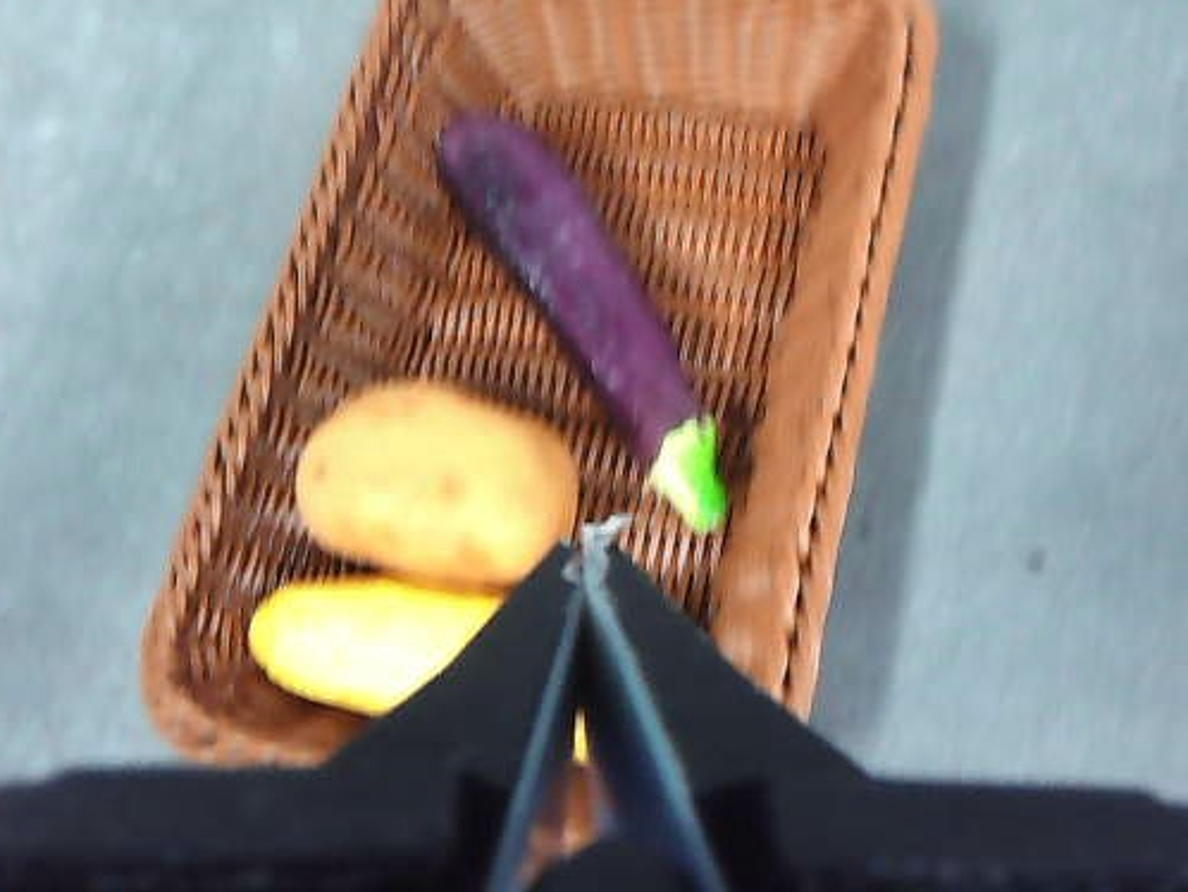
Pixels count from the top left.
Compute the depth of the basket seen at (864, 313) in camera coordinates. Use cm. about 31.2 centimetres
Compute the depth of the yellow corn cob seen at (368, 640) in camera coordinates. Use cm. about 31.2 centimetres
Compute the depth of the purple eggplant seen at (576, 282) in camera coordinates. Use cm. about 35.1 centimetres
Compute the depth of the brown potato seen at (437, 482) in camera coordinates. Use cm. about 31.1 centimetres
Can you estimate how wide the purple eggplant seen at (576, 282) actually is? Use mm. about 32 millimetres
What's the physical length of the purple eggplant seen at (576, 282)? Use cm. about 15.8 centimetres
